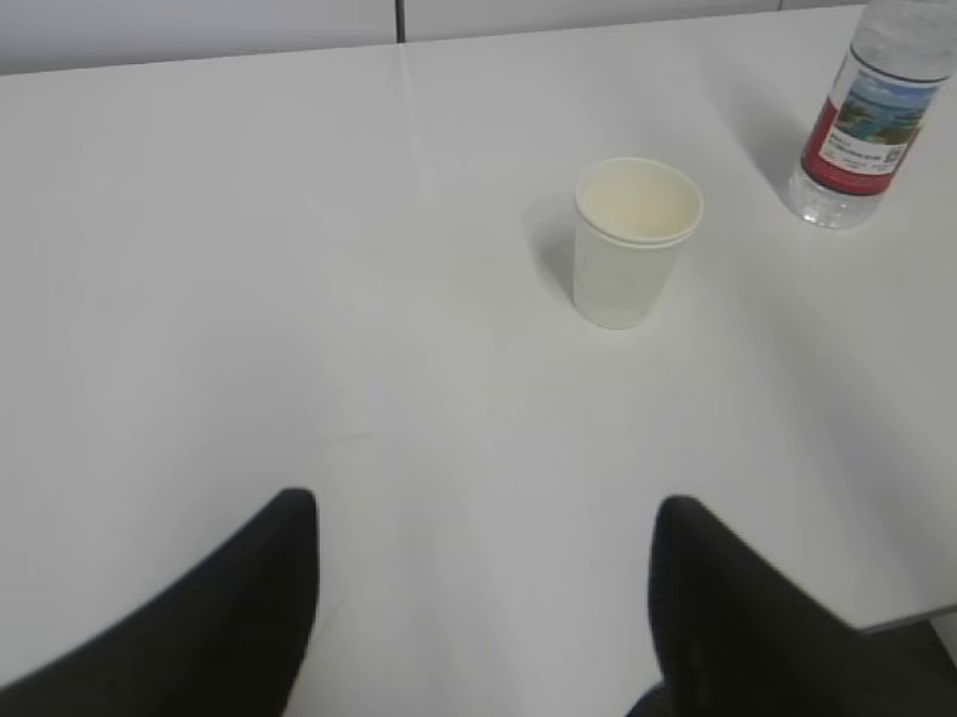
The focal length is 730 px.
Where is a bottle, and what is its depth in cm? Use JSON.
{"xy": [868, 127], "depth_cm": 45.2}
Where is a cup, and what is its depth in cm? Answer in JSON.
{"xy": [636, 239], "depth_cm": 38.7}
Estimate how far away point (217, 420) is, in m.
0.413
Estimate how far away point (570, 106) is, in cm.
62.6
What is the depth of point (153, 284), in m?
0.480
